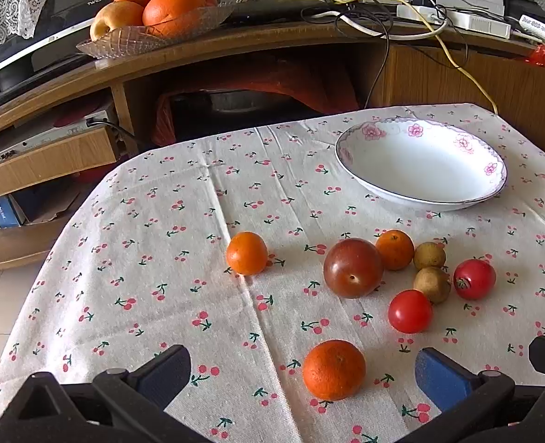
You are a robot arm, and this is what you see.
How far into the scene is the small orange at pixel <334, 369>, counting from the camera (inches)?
It's roughly 6.6 inches from the lens.
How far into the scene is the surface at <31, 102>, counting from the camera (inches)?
It's roughly 15.5 inches from the lens.
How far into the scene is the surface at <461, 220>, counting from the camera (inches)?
It's roughly 11.5 inches from the lens.
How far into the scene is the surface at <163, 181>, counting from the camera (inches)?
It's roughly 15.3 inches from the lens.
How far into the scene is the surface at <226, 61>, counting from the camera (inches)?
It's roughly 22.4 inches from the lens.
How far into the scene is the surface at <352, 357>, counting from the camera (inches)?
It's roughly 6.8 inches from the lens.
